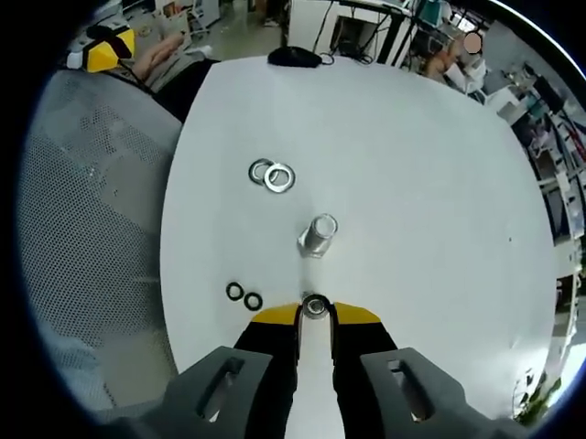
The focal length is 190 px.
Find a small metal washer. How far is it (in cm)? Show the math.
Location: (277, 166)
Edge pixels: (265, 171), (292, 185)
Size in the image = sqrt((292 - 265)^2 + (185 - 171)^2) = 30 px
Actual size ≈ 3.7 cm
Distance = focal length * actual size / size in the image = 190 * 3.7 / 30 = 23.4 cm
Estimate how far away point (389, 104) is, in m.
0.295
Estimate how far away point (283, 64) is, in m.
0.309
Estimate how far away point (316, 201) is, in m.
0.219
